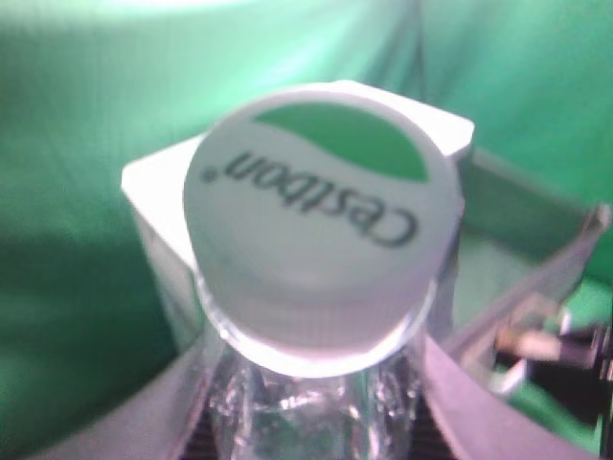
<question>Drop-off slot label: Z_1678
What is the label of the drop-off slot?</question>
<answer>Z_1678</answer>
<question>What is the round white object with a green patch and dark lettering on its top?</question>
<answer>It is the cap of a plastic bottle.</answer>
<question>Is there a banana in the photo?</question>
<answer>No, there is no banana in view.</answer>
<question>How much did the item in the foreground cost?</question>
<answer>The photo can't tell.</answer>
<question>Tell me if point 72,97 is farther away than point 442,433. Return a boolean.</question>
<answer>true</answer>
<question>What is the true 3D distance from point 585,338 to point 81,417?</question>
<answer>~61.1 cm</answer>
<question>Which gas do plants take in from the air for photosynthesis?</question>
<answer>Carbon dioxide.</answer>
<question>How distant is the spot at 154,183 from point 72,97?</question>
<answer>~11.7 cm</answer>
